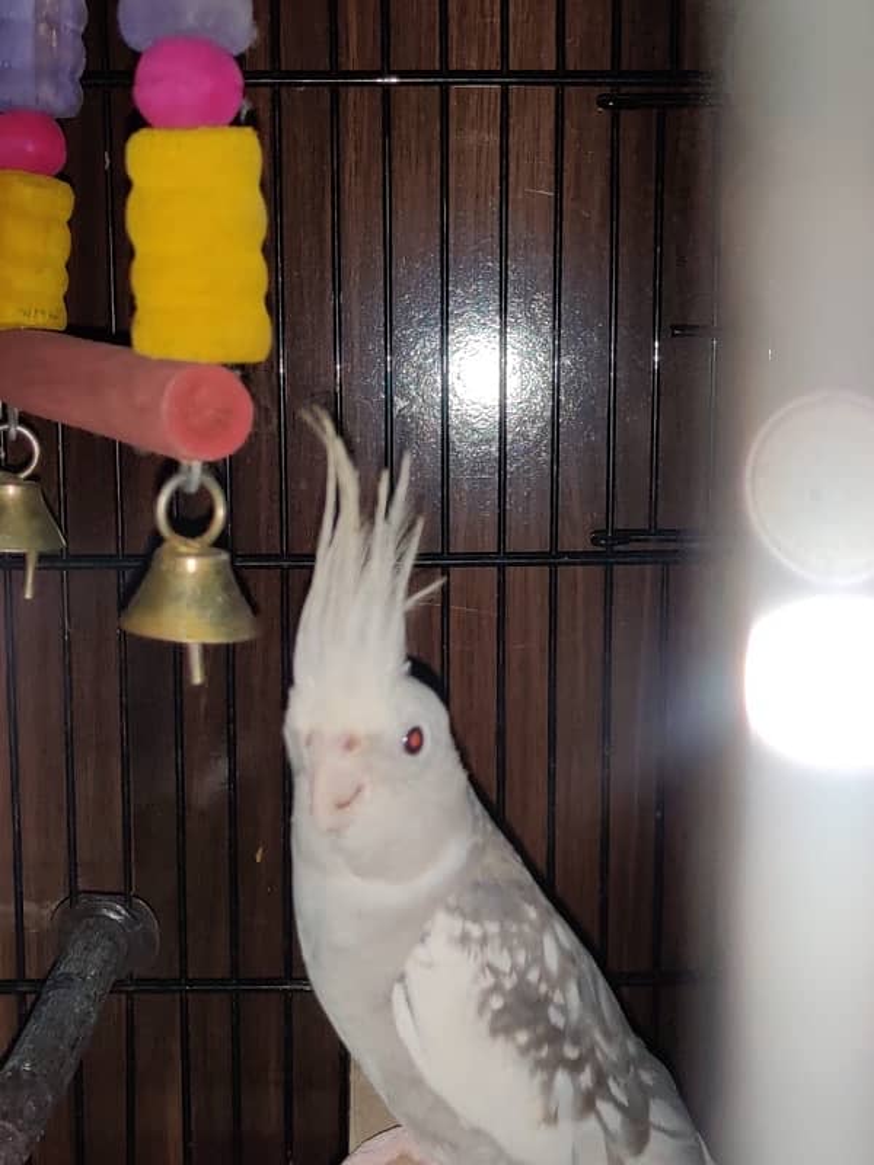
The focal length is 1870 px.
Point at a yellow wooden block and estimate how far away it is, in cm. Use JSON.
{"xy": [198, 245], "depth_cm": 32.4}
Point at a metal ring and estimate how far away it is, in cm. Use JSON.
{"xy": [216, 508], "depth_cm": 34.3}
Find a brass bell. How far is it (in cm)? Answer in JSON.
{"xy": [190, 587], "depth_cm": 34.6}
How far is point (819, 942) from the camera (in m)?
0.440
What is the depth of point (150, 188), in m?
0.328
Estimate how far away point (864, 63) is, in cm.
41.4
